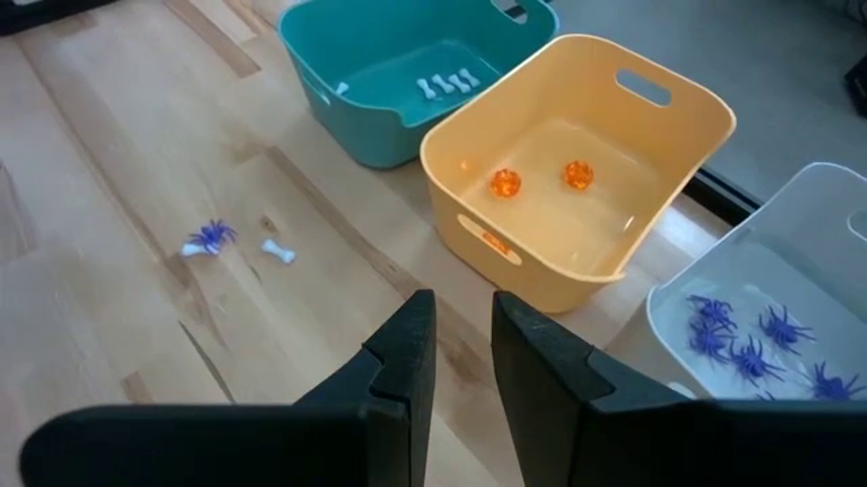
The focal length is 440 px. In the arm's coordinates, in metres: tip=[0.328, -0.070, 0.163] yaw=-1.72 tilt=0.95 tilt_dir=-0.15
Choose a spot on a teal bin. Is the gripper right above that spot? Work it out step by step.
Teal bin: at (355, 61)
Spot straight below the gripper: (449, 442)
Gap right in the image ~ -0.081 m
Gap up in the image ~ 0.324 m
Image right, in the arm's axes = (cos(yaw), sin(yaw)) = (cos(-1.72), sin(-1.72)) = (-0.149, -0.989)
Image up, in the arm's axes = (-sin(yaw), cos(yaw)) = (0.989, -0.149)
Move = gap right * image right + gap up * image up = -0.081 * (-0.149, -0.989) + 0.324 * (0.989, -0.149) = (0.333, 0.032) m
Target = tip + move = (0.328, -0.070) + (0.333, 0.032) = (0.661, -0.038) m
Distance to move = sqrt(0.333**2 + 0.032**2) = 0.335 m
Lined up (within 0.02 m)? 0.335 >= 0.02, so no
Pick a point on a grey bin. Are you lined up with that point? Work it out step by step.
Grey bin: at (678, 314)
Spot straight below the gripper: (449, 442)
Gap right in the image ~ 0.158 m
Gap up in the image ~ 0.080 m
Image right, in the arm's axes = (cos(yaw), sin(yaw)) = (cos(-1.72), sin(-1.72)) = (-0.149, -0.989)
Image up, in the arm's axes = (-sin(yaw), cos(yaw)) = (0.989, -0.149)
Move = gap right * image right + gap up * image up = 0.158 * (-0.149, -0.989) + 0.080 * (0.989, -0.149) = (0.056, -0.168) m
Target = tip + move = (0.328, -0.070) + (0.056, -0.168) = (0.384, -0.238) m
Distance to move = sqrt(0.056**2 + (-0.168)**2) = 0.177 m
Lined up (within 0.02 m)? 0.177 >= 0.02, so no
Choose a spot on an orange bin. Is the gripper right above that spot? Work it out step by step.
Orange bin: at (583, 237)
Spot straight below the gripper: (449, 442)
Gap right in the image ~ 0.103 m
Gap up in the image ~ 0.142 m
Image right, in the arm's axes = (cos(yaw), sin(yaw)) = (cos(-1.72), sin(-1.72)) = (-0.149, -0.989)
Image up, in the arm's axes = (-sin(yaw), cos(yaw)) = (0.989, -0.149)
Move = gap right * image right + gap up * image up = 0.103 * (-0.149, -0.989) + 0.142 * (0.989, -0.149) = (0.125, -0.123) m
Target = tip + move = (0.328, -0.070) + (0.125, -0.123) = (0.453, -0.193) m
Distance to move = sqrt(0.125**2 + (-0.123)**2) = 0.175 m
Lined up (within 0.02 m)? 0.175 >= 0.02, so no
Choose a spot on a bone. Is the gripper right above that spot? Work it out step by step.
Bone: at (278, 250)
Spot straight below the gripper: (449, 442)
Gap right in the image ~ -0.120 m
Gap up in the image ~ 0.126 m
Image right, in the arm's axes = (cos(yaw), sin(yaw)) = (cos(-1.72), sin(-1.72)) = (-0.149, -0.989)
Image up, in the arm's axes = (-sin(yaw), cos(yaw)) = (0.989, -0.149)
Move = gap right * image right + gap up * image up = -0.120 * (-0.149, -0.989) + 0.126 * (0.989, -0.149) = (0.142, 0.100) m
Target = tip + move = (0.328, -0.070) + (0.142, 0.100) = (0.470, 0.030) m
Distance to move = sqrt(0.142**2 + 0.100**2) = 0.174 m
Lined up (within 0.02 m)? 0.174 >= 0.02, so no
